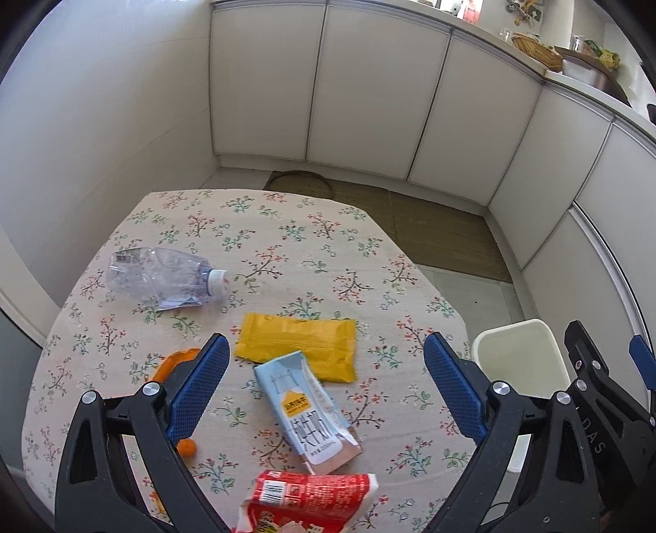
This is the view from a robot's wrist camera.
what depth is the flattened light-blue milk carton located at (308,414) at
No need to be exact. 0.20 m
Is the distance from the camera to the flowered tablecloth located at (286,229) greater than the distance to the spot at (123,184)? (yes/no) No
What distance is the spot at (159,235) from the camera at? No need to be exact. 0.35 m
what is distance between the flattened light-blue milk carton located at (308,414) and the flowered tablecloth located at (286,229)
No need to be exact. 0.27 m
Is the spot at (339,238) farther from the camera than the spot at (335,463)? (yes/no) Yes
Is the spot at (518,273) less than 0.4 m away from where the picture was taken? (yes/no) No
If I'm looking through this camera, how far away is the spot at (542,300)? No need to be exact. 0.57 m
